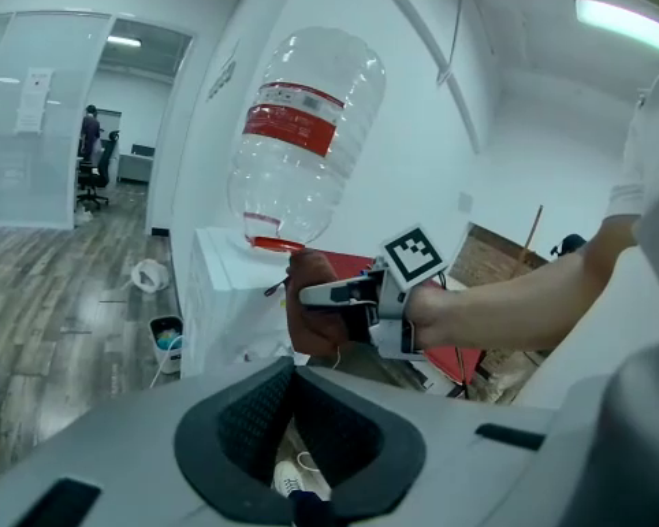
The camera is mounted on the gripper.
- Give me the depth of the surface at (379, 371).
- About 150.7 cm.
- For this image, determine the depth of the cloth at (312, 326).
- About 29.1 cm.
- Less than 300 cm between the lens and the surface at (160, 208)?
- Yep.
- the depth at the dispenser at (220, 296)?
- About 27.0 cm.
